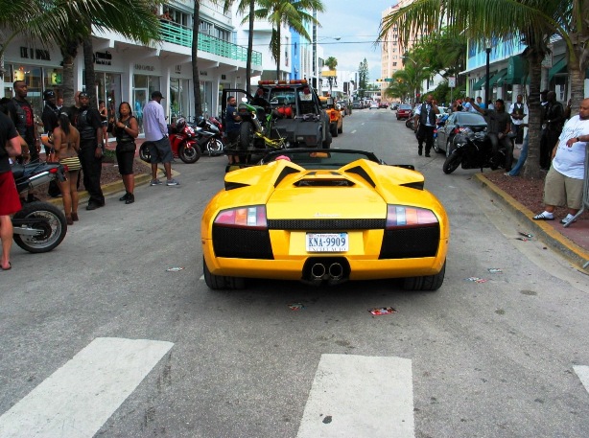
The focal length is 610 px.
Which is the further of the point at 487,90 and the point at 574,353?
the point at 487,90

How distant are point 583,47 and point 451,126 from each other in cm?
746

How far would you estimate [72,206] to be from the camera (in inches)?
365

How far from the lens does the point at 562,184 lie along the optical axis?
26.3 ft

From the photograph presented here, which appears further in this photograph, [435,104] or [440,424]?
[435,104]

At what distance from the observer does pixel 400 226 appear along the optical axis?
15.6 feet

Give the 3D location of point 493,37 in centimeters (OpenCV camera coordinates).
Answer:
(366, -333, 1122)

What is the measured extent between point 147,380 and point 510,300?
327 centimetres

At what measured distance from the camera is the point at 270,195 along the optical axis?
16.6 feet

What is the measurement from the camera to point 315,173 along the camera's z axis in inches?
229

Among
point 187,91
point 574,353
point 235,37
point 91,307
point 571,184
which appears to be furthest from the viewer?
point 235,37

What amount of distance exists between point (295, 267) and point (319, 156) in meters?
2.30

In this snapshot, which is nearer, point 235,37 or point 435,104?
point 435,104

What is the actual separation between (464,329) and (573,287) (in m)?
1.85

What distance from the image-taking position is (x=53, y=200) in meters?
10.4

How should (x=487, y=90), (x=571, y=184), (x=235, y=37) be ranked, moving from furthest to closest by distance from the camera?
(x=235, y=37) → (x=487, y=90) → (x=571, y=184)

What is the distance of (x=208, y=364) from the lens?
403cm

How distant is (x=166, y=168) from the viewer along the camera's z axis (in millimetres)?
12711

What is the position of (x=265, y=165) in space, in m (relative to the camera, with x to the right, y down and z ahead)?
(-0.30, -0.55, 6.23)

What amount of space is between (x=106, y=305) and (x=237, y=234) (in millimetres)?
1420

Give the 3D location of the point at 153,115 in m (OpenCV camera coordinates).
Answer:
(-2.72, -2.01, 11.84)

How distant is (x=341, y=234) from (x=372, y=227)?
0.24 m

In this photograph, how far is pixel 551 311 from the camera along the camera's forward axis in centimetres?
513
